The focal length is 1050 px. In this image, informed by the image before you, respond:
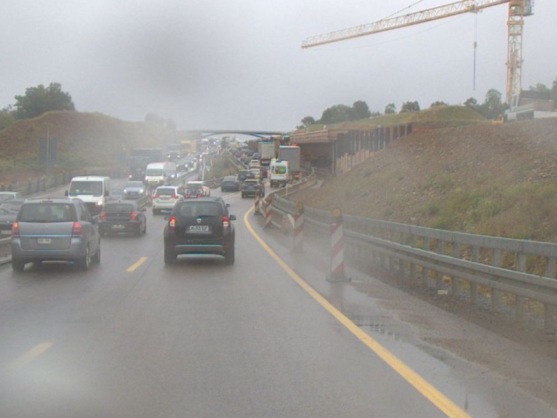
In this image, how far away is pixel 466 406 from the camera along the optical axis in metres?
8.31

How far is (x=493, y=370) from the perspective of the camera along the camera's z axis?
10257 millimetres

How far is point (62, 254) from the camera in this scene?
900 inches

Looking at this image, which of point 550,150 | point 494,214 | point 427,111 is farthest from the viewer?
point 550,150

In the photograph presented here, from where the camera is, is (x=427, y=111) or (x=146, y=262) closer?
(x=427, y=111)

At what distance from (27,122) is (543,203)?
16855 mm

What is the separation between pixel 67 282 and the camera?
22969 mm

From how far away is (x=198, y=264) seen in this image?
85.5 ft

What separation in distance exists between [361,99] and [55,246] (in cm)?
733

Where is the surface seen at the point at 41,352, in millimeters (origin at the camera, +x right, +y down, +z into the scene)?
(-2489, 1434, 10866)

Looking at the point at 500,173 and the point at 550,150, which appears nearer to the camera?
the point at 550,150

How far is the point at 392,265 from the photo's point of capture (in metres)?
26.2

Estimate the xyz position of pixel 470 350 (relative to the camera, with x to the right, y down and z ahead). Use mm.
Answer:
(2087, 1472, 11487)

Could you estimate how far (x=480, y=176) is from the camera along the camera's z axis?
144ft

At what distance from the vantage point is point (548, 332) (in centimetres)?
1418

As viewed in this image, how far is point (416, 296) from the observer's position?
18836 millimetres

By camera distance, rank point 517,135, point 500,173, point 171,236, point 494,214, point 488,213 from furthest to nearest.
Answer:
point 517,135, point 500,173, point 494,214, point 488,213, point 171,236

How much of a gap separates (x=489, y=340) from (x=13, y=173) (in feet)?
43.4

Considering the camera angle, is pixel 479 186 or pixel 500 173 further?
pixel 500 173

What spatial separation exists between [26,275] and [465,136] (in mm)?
38878

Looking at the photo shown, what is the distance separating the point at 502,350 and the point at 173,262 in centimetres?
1483

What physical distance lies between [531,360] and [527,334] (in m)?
2.68

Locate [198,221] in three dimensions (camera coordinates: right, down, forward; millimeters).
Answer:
(-1971, 312, 25717)
